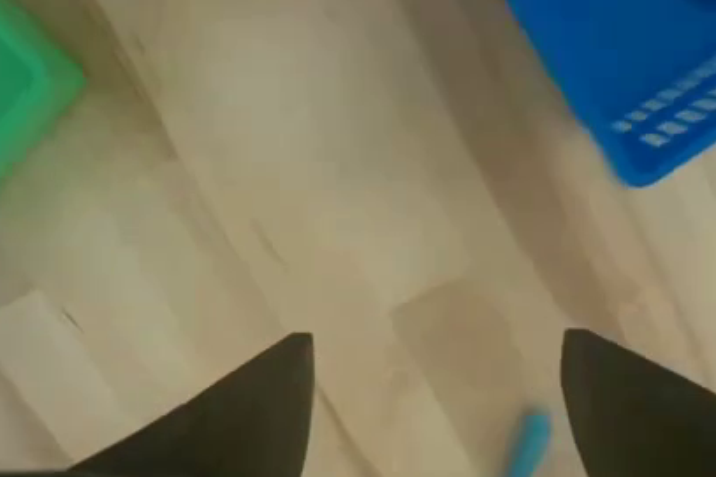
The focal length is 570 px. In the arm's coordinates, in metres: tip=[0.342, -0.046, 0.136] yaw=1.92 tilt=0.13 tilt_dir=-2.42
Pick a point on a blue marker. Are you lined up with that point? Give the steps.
Blue marker: at (530, 447)
Spot straight below the gripper: (426, 220)
Gap right in the picture ≈ 0.054 m
Gap up in the picture ≈ -0.113 m
Picture right, in the arm's axes = (cos(yaw), sin(yaw)) = (cos(1.92), sin(1.92)) = (-0.342, 0.940)
Picture up, in the arm's axes = (-sin(yaw), cos(yaw)) = (-0.940, -0.342)
Move = gap right · picture right + gap up · picture up = 0.054 · (-0.342, 0.940) + (-0.113) · (-0.940, -0.342) = (0.088, 0.089) m
Target = tip + move = (0.342, -0.046) + (0.088, 0.089) = (0.430, 0.043) m
Distance to move = √(0.088² + 0.089²) = 0.125 m
Lined up (within 0.02 m)? 0.125 ≥ 0.02, so no
